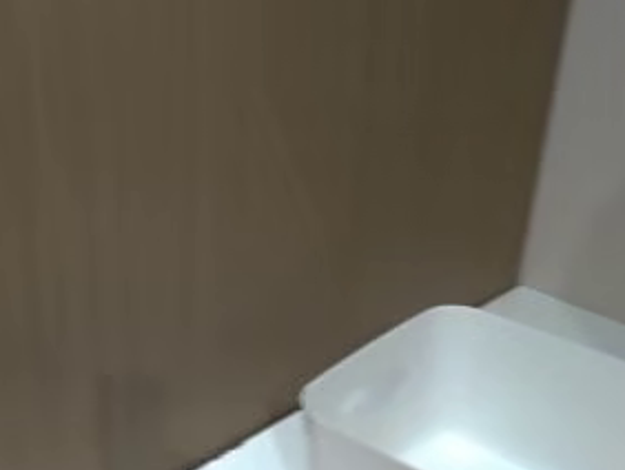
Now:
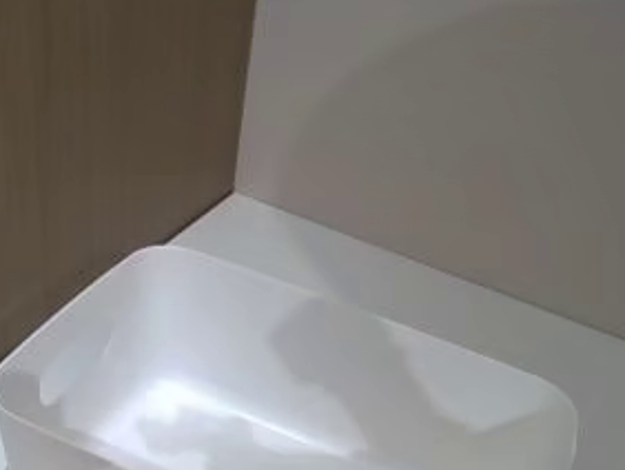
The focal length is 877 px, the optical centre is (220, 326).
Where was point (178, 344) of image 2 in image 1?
[463, 401]
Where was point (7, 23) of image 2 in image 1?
[339, 110]
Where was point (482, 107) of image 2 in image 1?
out of view
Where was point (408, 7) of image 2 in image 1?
out of view
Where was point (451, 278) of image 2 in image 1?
out of view
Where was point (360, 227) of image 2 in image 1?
out of view
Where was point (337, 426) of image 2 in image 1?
out of view
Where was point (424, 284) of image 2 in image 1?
out of view
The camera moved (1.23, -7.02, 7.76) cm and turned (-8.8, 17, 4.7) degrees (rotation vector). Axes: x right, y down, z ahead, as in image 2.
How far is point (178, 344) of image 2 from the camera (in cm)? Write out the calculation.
Match in image 1: (463, 401)
Lens distortion: small
Without the rotation = (463, 401) rotated by (8.8, -17, -4.7) degrees = (196, 256)
Disparity in y = 256 − 344 = -88 px
Pixels from centre = 256 − 326 = -70 px
Depth = (focal length × move down − pixels from centre × move ahead) / disparity = (877 × (-7.02) − (-70) × 7.76) / (-88) = (-6156.54 − (-543.2)) / (-88) = -5613.34 / (-88) = 63.8 cm
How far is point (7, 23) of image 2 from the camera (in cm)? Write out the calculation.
Match in image 1: (339, 110)
Lens distortion: small
Without the rotation = (339, 110) rotated by (8.8, -17, -4.7) degrees = (51, -41)
Disparity in y = -41 − 23 = -64 px
Pixels from centre = -41 − 326 = -367 px
Depth = (focal length × move down − pixels from centre × move ahead) / disparity = (877 × (-7.02) − (-367) × 7.76) / (-64) = (-6156.54 − (-2847.92)) / (-64) = -3308.62 / (-64) = 51.7 cm
